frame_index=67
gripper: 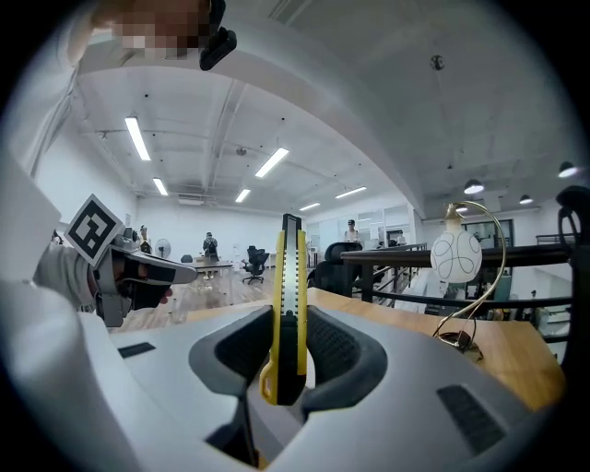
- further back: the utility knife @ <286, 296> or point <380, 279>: point <380, 279>
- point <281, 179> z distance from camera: 15.5 ft
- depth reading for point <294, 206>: 21.4 ft
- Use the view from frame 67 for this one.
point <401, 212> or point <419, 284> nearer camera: point <419, 284>
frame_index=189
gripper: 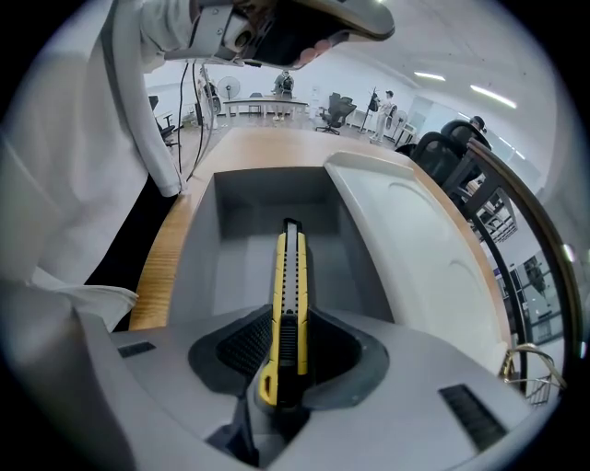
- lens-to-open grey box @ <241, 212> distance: 0.5 ft
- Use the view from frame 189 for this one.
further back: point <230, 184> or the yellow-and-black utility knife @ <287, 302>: point <230, 184>
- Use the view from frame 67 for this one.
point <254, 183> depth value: 15.9 ft
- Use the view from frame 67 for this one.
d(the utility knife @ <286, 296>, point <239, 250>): 19.2 ft
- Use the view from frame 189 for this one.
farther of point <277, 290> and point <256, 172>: point <256, 172>
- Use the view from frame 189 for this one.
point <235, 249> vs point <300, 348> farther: point <235, 249>
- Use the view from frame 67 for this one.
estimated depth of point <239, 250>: 18.1 ft
